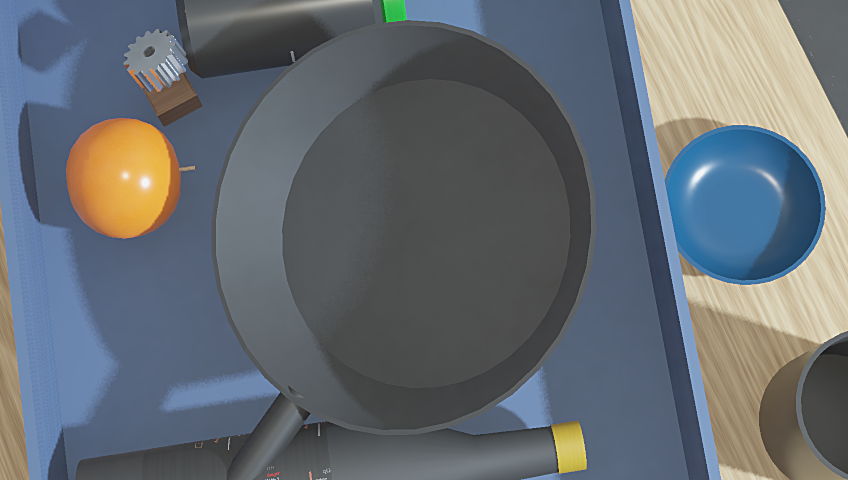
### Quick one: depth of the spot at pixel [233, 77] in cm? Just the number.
105.2

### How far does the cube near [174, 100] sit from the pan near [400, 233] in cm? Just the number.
18.1

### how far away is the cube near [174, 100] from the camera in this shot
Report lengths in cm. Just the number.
101.9

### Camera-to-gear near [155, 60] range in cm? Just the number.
97.9

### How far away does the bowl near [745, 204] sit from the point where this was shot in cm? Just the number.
103.2

